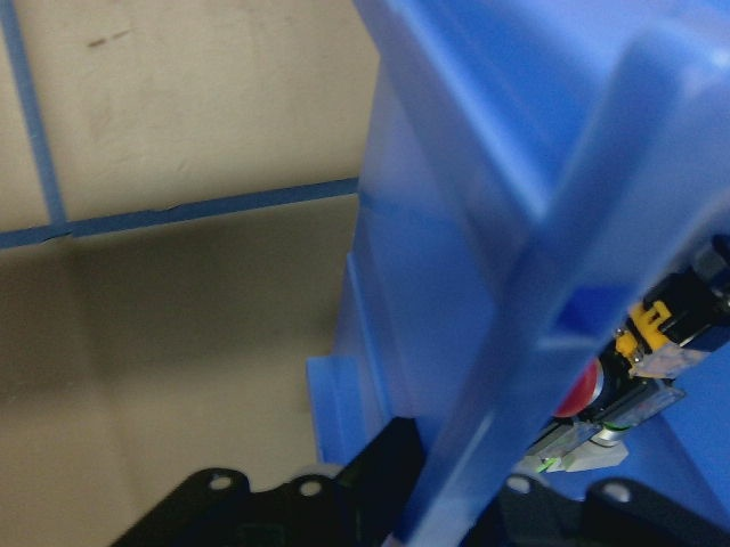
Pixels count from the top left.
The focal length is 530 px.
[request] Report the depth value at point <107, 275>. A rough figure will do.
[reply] 33 cm.
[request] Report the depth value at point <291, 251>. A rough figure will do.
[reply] 34 cm.
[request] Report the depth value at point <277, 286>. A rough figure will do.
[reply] 34 cm.
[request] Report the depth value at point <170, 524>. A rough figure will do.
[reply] 9 cm.
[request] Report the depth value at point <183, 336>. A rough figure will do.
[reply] 34 cm.
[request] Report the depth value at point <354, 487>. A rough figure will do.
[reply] 11 cm.
